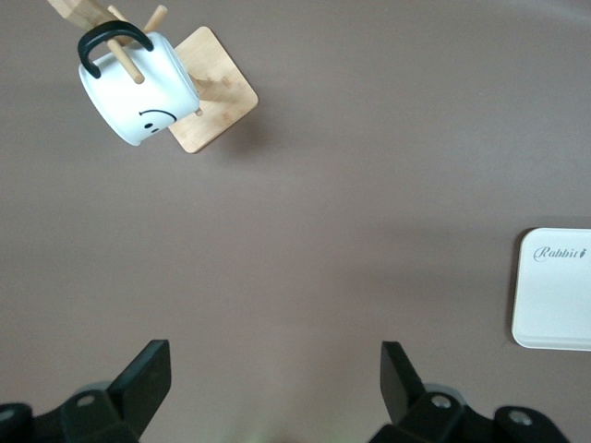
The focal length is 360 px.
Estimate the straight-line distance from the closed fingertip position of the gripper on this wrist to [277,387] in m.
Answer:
0.589

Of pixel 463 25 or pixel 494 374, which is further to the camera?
pixel 494 374

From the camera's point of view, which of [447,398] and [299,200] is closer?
[447,398]

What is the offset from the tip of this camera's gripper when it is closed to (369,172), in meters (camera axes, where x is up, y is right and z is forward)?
(0.156, 0.136, 0.467)

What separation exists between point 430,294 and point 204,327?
430mm

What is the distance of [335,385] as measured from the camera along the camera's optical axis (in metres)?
0.687

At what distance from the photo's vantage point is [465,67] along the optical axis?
59.9 centimetres

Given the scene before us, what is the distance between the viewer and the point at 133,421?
121 millimetres

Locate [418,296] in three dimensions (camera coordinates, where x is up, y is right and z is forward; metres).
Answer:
(-0.131, 0.221, 0.655)

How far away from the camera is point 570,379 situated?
65.7 centimetres

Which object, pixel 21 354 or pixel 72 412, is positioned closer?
pixel 72 412

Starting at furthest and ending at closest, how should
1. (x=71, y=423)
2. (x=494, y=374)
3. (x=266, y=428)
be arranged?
(x=266, y=428) → (x=494, y=374) → (x=71, y=423)

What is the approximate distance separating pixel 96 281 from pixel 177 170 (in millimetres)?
273

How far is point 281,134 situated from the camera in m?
0.633

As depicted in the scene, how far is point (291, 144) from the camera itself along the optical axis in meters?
0.634

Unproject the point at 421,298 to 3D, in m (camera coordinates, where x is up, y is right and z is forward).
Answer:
(-0.134, 0.226, 0.655)

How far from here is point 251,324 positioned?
68.2cm

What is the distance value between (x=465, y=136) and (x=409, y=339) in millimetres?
379

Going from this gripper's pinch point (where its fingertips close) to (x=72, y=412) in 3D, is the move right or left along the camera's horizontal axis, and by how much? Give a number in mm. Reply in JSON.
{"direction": "left", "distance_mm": 53}

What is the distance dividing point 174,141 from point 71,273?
33.1cm

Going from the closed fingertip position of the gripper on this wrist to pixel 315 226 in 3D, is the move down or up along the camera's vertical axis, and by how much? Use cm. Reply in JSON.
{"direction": "up", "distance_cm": 6.0}

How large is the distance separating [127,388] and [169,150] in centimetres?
59.4

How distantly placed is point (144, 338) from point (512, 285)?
70.1cm

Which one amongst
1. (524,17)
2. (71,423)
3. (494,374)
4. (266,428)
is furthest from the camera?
(266,428)

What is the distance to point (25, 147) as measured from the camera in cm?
66.4

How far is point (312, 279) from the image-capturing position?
663 millimetres

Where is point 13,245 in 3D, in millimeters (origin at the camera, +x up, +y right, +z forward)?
(-40, -556, 691)
